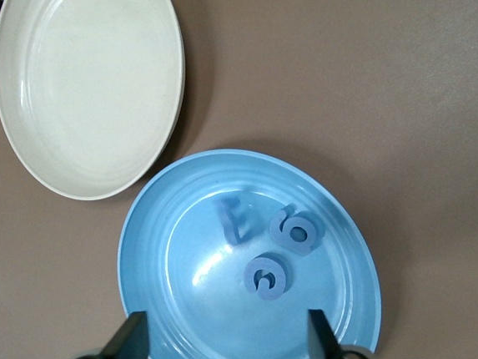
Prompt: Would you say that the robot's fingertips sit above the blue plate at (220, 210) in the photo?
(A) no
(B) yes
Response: (A) no

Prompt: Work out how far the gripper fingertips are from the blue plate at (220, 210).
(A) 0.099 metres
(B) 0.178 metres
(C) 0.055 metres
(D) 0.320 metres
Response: (A) 0.099 metres

